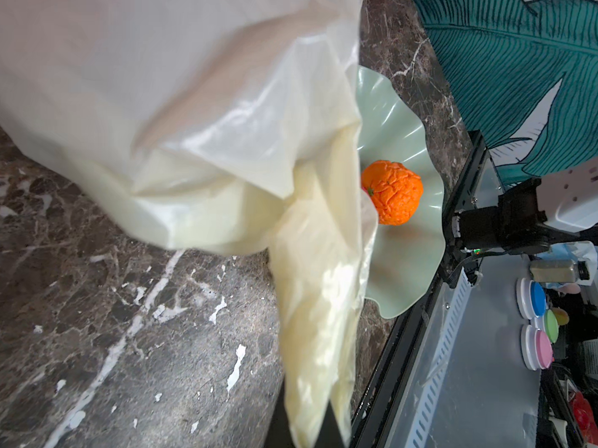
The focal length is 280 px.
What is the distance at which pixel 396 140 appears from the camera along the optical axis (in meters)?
0.336

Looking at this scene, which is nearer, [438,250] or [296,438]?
[296,438]

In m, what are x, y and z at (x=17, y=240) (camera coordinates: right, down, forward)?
(-0.152, 0.008, 0.155)

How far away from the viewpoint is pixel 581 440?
71.5 centimetres

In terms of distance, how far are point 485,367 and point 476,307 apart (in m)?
0.092

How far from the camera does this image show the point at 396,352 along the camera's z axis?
0.346 meters

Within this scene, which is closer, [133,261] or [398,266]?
[133,261]

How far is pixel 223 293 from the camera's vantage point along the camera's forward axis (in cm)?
22.2

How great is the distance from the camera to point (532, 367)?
60.0 cm

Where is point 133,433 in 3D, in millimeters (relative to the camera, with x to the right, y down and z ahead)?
(-100, 119, 176)

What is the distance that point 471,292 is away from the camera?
495mm

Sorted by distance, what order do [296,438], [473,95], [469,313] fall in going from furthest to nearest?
1. [473,95]
2. [469,313]
3. [296,438]

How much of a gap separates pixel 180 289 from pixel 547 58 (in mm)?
720

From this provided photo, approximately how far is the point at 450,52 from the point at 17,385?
780 millimetres

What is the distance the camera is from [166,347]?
0.632 feet

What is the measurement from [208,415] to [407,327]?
0.854 ft

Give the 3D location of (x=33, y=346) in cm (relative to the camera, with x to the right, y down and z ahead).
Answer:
(-14.1, 6.1, 15.4)

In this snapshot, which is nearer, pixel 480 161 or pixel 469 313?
pixel 469 313

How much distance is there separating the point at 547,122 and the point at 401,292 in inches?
22.66

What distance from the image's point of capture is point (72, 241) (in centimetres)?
16.9

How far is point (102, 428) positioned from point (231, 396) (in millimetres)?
80

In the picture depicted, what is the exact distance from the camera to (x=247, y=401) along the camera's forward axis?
0.222 m

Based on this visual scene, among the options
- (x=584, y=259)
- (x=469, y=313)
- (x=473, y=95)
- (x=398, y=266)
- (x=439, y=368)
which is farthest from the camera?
(x=584, y=259)
